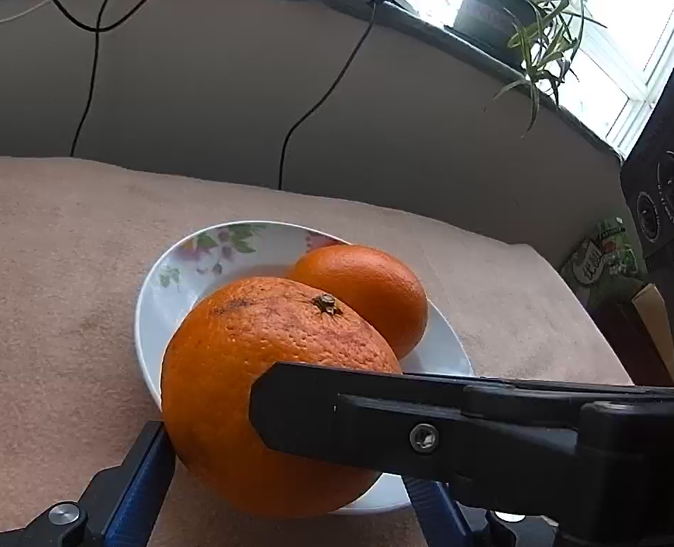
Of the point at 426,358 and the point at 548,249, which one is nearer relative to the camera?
the point at 426,358

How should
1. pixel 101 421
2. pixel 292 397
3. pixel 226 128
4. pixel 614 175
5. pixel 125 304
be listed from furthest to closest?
pixel 614 175 > pixel 226 128 > pixel 125 304 > pixel 101 421 > pixel 292 397

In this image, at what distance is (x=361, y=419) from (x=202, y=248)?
174 mm

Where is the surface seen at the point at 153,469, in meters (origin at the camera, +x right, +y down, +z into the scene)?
(-0.043, 0.046, 0.088)

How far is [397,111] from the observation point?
504 mm

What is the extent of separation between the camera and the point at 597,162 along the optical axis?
0.686 m

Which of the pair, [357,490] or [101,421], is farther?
[101,421]

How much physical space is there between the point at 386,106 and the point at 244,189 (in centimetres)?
24.1

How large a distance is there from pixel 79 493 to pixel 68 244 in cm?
15.2

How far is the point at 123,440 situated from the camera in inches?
6.04

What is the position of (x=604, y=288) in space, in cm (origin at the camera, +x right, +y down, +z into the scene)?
(56.0, 1.8, 78.1)

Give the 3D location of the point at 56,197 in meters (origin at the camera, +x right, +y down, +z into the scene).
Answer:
(-0.184, -0.055, 0.242)

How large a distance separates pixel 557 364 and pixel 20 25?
59.8cm

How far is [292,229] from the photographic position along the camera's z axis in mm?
267

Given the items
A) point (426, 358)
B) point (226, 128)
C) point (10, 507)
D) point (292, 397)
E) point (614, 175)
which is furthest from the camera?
point (614, 175)

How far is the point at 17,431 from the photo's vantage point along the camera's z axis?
0.433 feet

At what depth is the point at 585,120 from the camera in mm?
1666

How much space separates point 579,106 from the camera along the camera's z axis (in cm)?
160.4

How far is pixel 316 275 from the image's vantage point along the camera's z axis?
0.206 m

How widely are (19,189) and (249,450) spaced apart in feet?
0.857

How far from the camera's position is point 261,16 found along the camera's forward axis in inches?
14.94

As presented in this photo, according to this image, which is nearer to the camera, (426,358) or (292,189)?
(426,358)

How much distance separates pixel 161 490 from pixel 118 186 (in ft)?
0.820
